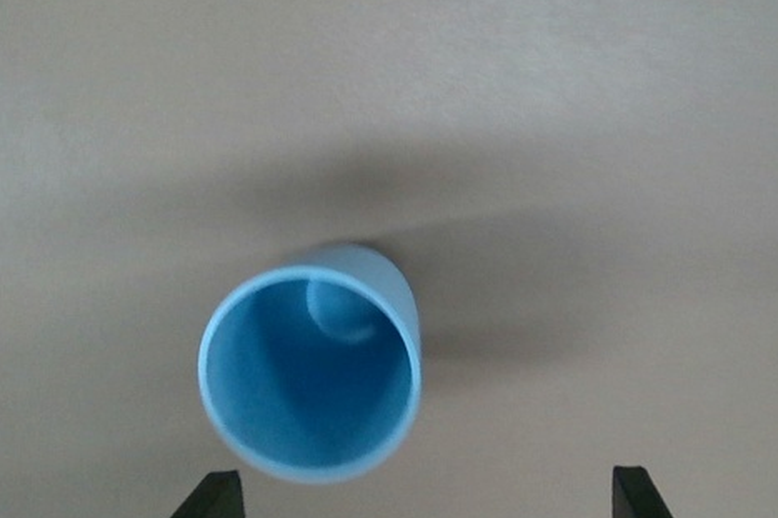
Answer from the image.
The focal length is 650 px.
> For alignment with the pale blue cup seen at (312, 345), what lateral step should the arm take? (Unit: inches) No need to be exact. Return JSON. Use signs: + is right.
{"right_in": -3}
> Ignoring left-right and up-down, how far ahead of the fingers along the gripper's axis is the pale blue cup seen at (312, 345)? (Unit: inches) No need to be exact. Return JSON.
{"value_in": 6}
